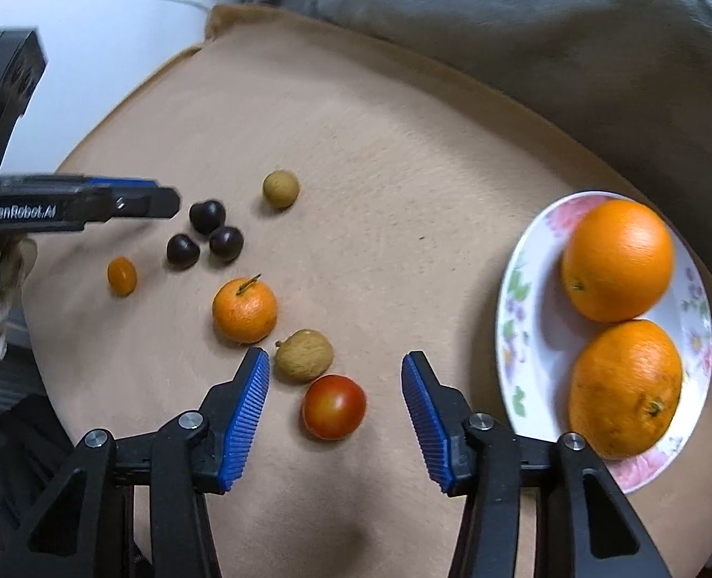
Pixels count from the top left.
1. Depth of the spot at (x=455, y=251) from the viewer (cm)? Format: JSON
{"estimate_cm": 19.1}
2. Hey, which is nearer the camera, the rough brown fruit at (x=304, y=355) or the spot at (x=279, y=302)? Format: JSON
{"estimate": "rough brown fruit at (x=304, y=355)"}
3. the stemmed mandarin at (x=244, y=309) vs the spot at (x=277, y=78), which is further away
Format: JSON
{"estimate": "spot at (x=277, y=78)"}
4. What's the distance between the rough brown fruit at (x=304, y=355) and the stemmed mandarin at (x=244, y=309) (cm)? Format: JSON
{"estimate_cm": 3.9}
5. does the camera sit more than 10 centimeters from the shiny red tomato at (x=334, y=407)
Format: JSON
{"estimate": true}
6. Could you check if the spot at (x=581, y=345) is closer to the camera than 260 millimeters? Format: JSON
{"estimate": true}
